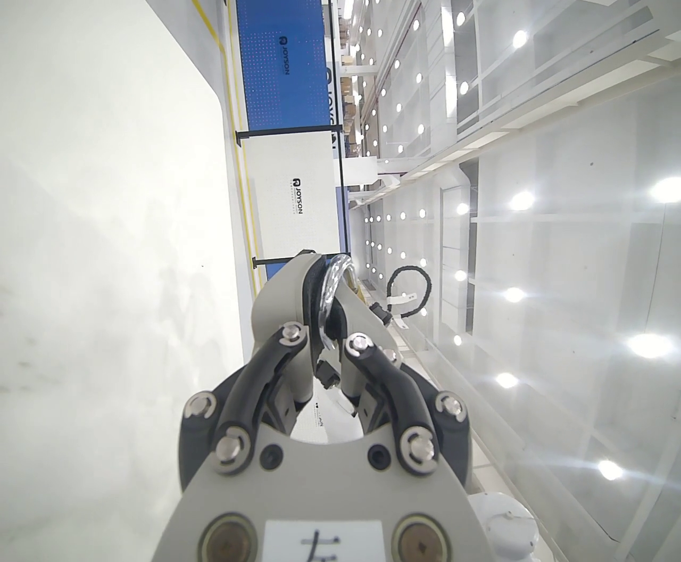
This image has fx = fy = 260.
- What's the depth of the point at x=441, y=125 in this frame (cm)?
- 867.7 centimeters
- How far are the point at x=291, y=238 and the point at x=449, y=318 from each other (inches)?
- 336.0 inches
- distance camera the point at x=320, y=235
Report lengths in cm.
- 301.3 centimeters
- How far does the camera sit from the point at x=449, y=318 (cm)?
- 964.5 centimeters
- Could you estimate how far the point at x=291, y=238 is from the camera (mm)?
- 3018 millimeters
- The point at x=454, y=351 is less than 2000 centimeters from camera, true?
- yes
